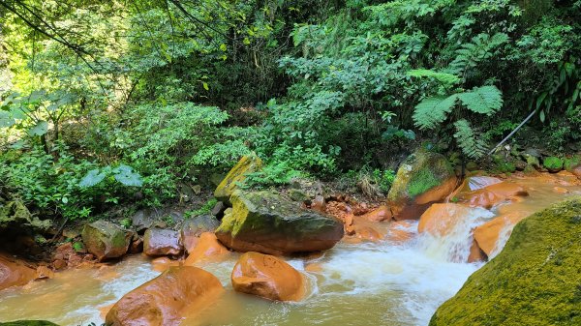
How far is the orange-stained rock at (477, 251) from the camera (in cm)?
477.0
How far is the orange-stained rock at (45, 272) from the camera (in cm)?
508.6
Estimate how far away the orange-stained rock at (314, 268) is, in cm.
482.8
